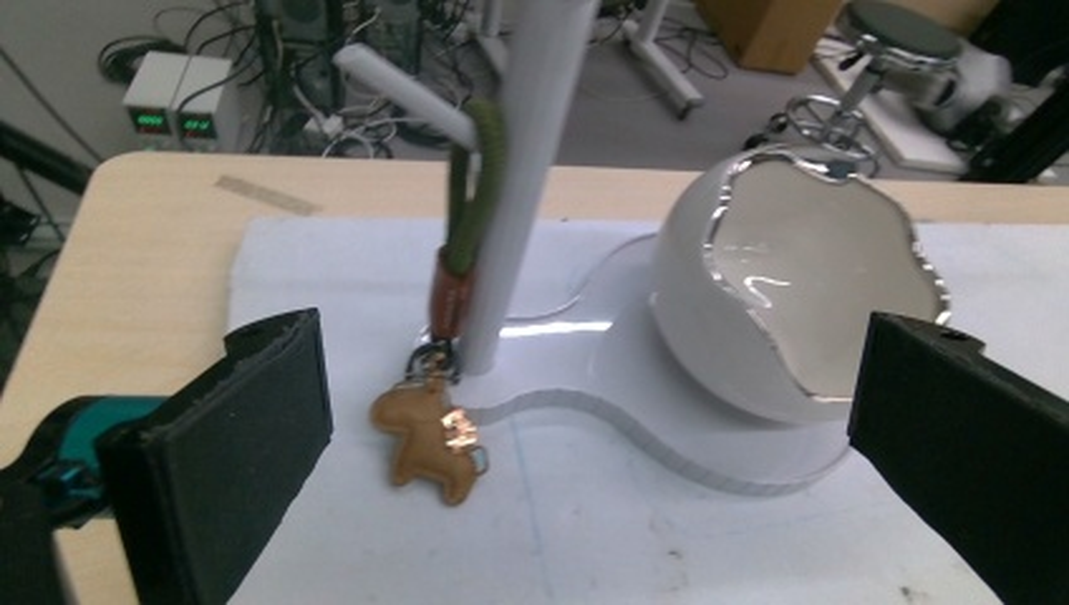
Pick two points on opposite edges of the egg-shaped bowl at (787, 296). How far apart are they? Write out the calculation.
True size ≈ 13.2 cm
Edges: (691, 372), (881, 192)
Size in pixels = sqrt((881 - 691)^2 + (372 - 192)^2) = 262 px
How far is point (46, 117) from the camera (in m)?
1.225
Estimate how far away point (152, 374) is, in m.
0.264
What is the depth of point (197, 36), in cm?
153.7
